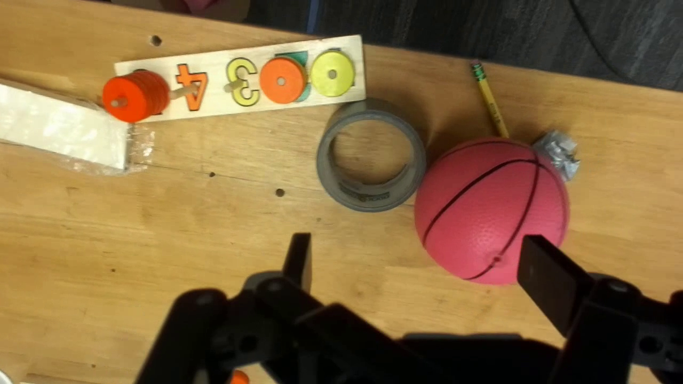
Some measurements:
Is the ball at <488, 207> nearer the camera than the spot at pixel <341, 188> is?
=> yes
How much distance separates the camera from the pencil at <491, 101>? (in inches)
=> roughly 13.3 inches
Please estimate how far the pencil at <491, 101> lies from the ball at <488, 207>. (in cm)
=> roughly 11.6 centimetres
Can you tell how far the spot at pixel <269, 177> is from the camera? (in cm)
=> roughly 39.1 centimetres
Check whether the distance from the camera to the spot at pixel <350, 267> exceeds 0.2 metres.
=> yes
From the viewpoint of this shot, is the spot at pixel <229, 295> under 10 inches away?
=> no
